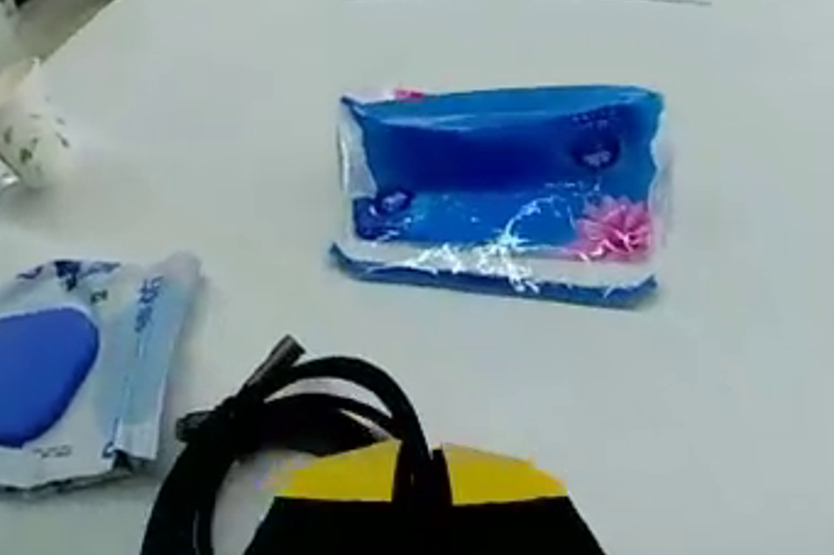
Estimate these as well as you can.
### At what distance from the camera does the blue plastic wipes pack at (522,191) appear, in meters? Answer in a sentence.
The blue plastic wipes pack at (522,191) appears at a camera distance of 0.203 meters.

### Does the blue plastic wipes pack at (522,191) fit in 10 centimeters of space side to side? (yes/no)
yes

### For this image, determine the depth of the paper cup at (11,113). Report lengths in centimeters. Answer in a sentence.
Looking through the camera, the paper cup at (11,113) is about 25.2 centimeters away.

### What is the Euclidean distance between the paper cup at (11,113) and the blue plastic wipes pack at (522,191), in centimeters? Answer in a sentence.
The actual distance between the paper cup at (11,113) and the blue plastic wipes pack at (522,191) is close to 31.3 centimeters.

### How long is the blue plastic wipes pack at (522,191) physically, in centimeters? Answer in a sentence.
The longest measurement of the blue plastic wipes pack at (522,191) is around 12.9 centimeters.

